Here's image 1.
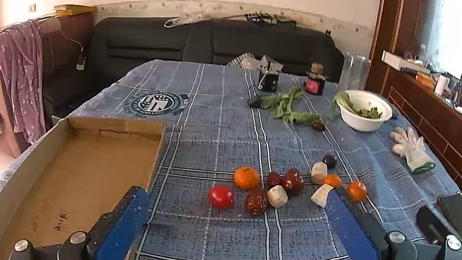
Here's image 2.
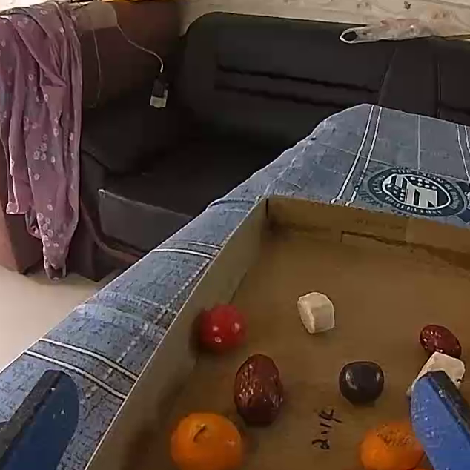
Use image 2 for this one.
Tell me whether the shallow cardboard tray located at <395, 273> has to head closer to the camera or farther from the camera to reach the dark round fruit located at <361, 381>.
Closer

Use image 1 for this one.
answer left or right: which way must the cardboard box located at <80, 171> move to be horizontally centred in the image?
Right

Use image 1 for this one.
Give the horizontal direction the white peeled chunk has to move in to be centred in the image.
Left

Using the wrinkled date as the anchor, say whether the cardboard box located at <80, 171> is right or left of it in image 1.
Left

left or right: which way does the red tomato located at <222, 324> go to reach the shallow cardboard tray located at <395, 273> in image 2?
Right

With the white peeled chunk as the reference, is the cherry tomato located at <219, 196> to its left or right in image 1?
Left

